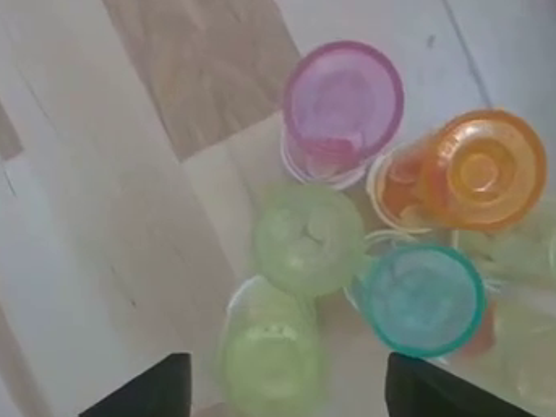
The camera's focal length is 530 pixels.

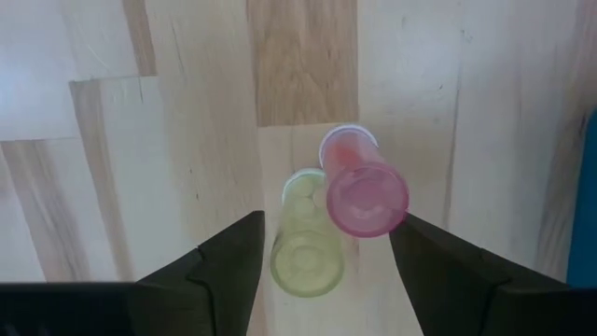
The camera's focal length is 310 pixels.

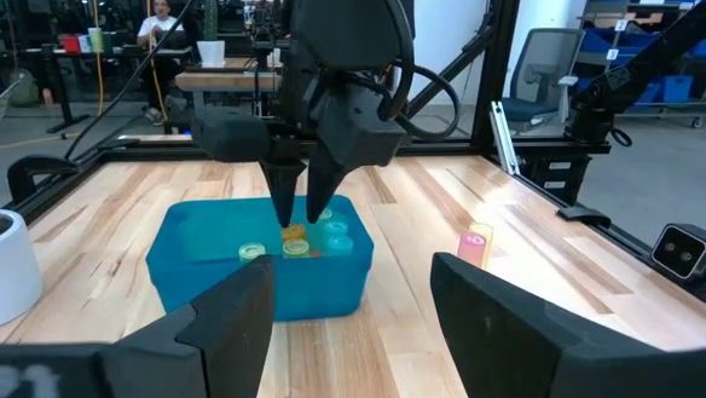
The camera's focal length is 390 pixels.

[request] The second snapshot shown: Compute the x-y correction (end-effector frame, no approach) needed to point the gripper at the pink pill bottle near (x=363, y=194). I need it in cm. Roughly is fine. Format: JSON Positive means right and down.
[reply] {"right_cm": 1, "down_cm": -2}
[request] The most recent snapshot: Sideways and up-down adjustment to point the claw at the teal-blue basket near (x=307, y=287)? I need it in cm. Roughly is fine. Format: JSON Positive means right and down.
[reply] {"right_cm": -2, "down_cm": 12}
